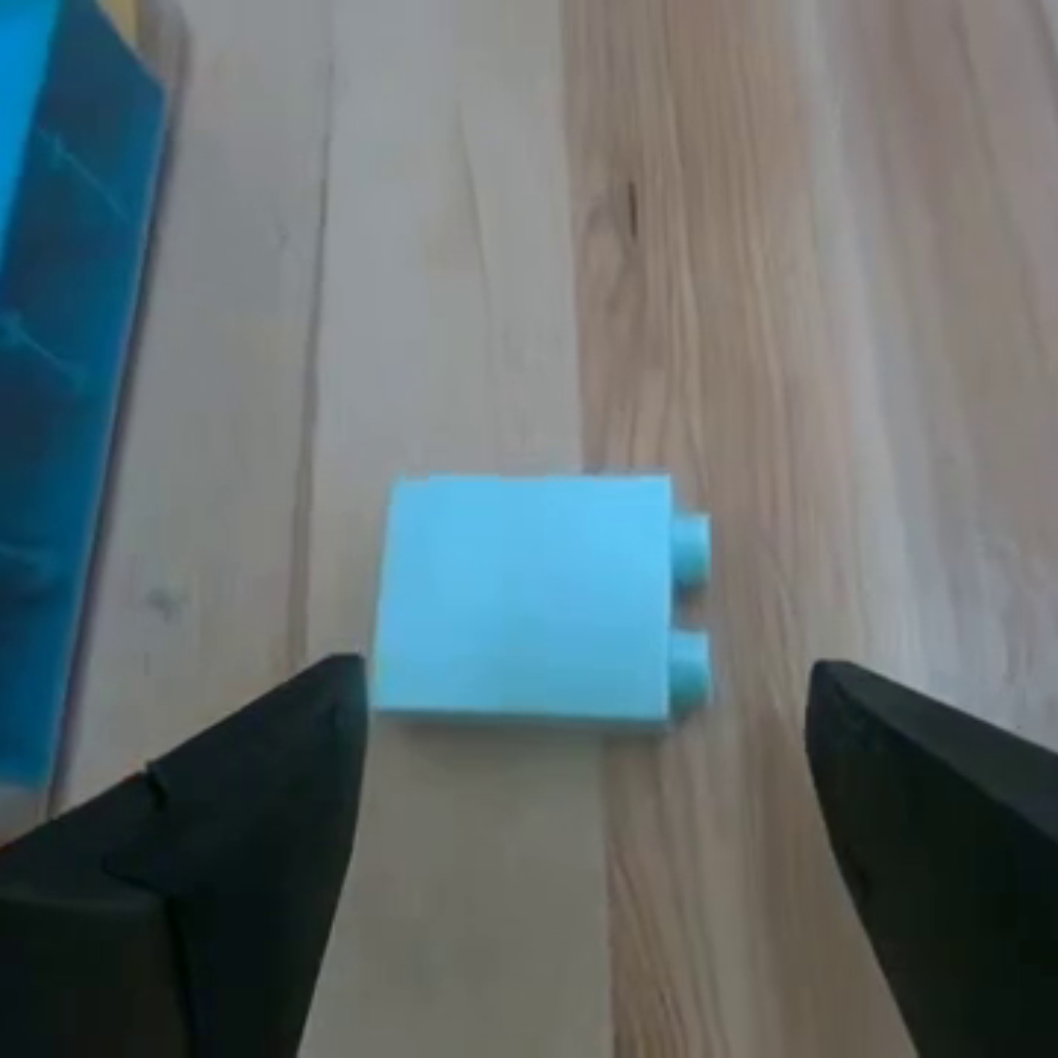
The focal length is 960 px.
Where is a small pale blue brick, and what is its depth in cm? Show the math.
Location: (527, 639)
Endpoints: (377, 602), (680, 602)
Size in the image = 680 - 377 = 303 px
True size ≈ 4.1 cm
Distance from the camera = focal length * true size / size in the image = 960 * 4.1 / 303 = 13.0 cm
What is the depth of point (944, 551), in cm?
13.0
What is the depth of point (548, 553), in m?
0.127
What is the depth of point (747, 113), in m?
0.159
